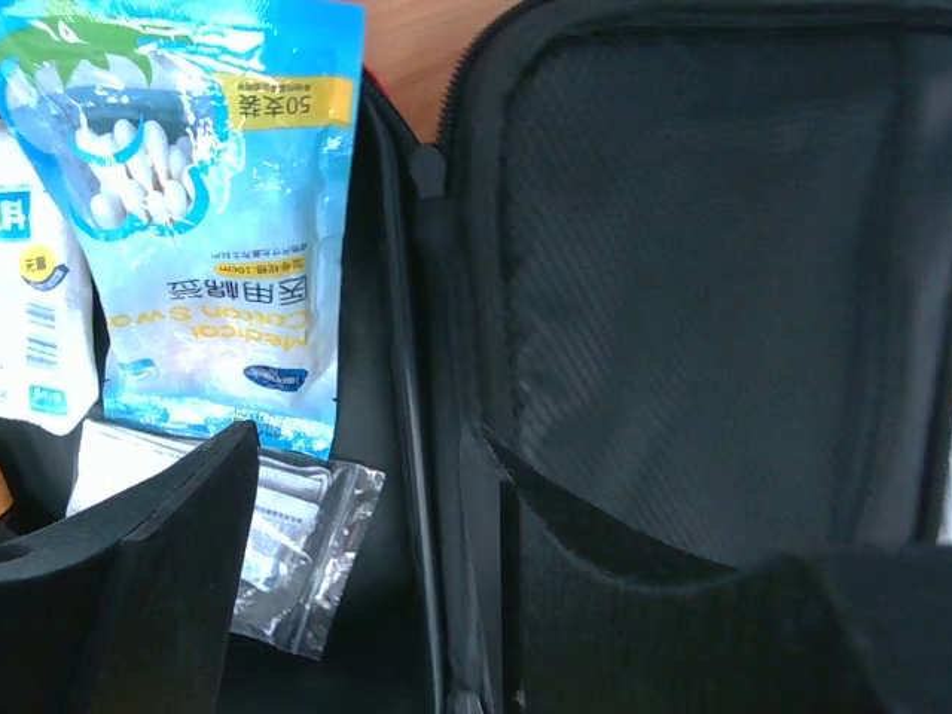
### For the next grasp on the blue cotton-swab bag at x=204, y=223, shift left or shift right? Tell me briefly.
left

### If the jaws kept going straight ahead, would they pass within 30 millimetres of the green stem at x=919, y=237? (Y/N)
I can't spot any green stem.

